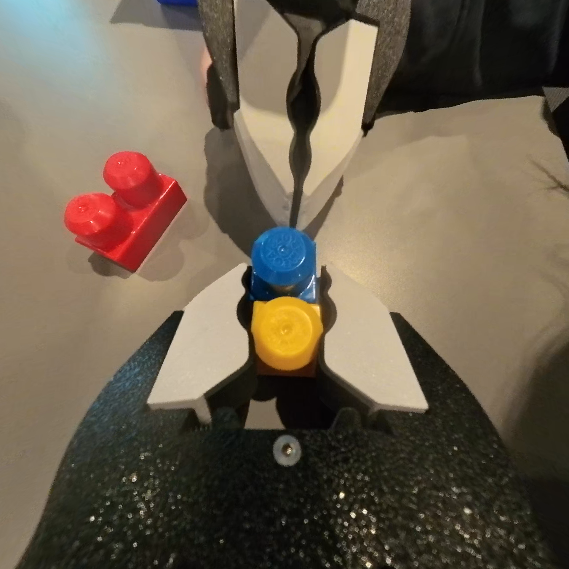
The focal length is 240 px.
<question>Which lies at a shorter distance from the camera: the point at (382,396) or the point at (556,12)?
Options: the point at (382,396) | the point at (556,12)</question>
<answer>the point at (382,396)</answer>
<question>Which lies at a shorter distance from the camera: the point at (368,73) or the point at (440,78)?
Options: the point at (440,78) | the point at (368,73)</question>
<answer>the point at (368,73)</answer>
<question>Which lies at a shorter distance from the camera: the point at (114,324) or the point at (492,190)?
Options: the point at (492,190) | the point at (114,324)</question>
<answer>the point at (114,324)</answer>
<question>Estimate how far from the lens the point at (421,59) is.
Options: 8.1 cm | 3.7 cm | 17.6 cm | 1.7 cm</question>
<answer>17.6 cm</answer>
<question>Please compute the straight-line distance between the point at (114,324) and the point at (556,12).
Options: 35.9 cm | 11.8 cm | 20.6 cm</question>
<answer>35.9 cm</answer>
